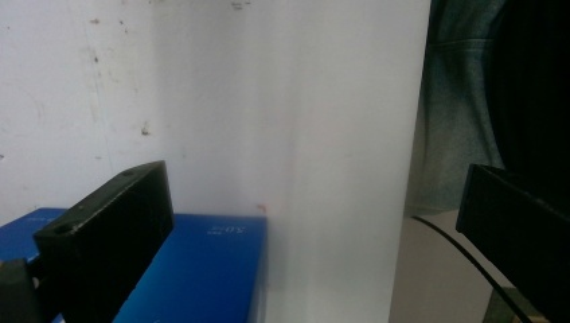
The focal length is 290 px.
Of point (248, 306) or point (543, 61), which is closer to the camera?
point (248, 306)

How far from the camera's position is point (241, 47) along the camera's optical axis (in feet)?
0.837

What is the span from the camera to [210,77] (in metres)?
0.263

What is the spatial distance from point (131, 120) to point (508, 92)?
0.399m

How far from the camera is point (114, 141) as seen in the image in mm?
284

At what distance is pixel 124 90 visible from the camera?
10.62 inches

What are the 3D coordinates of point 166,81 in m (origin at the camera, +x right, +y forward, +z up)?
(-0.109, 0.266, 0.073)

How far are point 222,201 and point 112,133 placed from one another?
12.5 cm

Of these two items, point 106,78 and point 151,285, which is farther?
point 106,78

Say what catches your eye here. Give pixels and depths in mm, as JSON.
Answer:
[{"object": "carton", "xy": [203, 269], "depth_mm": 222}]

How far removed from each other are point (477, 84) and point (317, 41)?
8.77 inches

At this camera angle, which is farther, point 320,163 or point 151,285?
point 320,163

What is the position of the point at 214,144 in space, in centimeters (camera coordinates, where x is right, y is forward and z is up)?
(-6.8, 28.2, 1.7)

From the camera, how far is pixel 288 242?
0.311 m

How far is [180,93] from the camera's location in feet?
0.881

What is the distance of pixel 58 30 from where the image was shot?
10.08 inches

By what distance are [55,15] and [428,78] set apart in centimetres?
41.0

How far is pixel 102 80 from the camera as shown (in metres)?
0.267
